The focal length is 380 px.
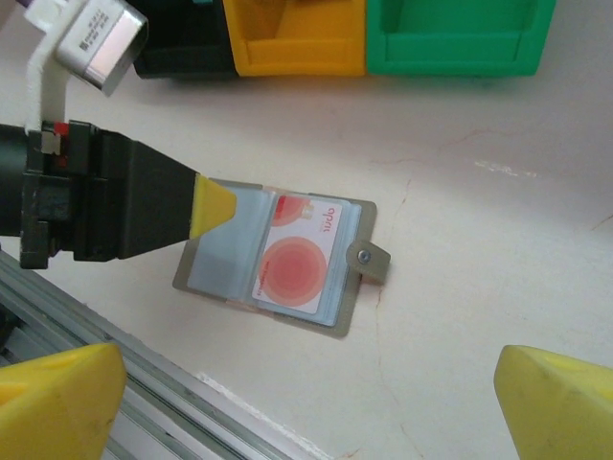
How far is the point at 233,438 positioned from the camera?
0.896ft

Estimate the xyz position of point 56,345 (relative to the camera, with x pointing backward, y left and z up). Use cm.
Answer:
(-35.2, 23.5, -10.9)

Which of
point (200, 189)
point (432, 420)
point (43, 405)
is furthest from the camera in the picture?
point (432, 420)

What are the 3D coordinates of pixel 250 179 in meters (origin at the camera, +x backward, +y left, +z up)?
(-0.337, 0.048, 0.045)

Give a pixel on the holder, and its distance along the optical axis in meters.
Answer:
(210, 259), 0.318 meters

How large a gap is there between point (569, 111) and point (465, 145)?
0.073m

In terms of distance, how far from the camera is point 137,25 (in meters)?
0.182

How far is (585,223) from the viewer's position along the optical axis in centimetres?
24.3

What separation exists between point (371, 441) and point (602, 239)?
0.198 meters

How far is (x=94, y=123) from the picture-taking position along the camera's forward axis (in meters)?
0.430

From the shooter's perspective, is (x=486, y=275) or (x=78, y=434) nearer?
(x=78, y=434)

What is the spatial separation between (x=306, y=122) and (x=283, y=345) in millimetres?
192

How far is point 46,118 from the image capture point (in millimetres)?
167

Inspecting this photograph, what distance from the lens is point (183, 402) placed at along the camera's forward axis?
29.3cm

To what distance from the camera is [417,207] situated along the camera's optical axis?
0.282 m

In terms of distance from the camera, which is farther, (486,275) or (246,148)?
(246,148)

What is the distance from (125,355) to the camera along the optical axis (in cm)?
32.2

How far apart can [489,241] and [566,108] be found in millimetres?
114
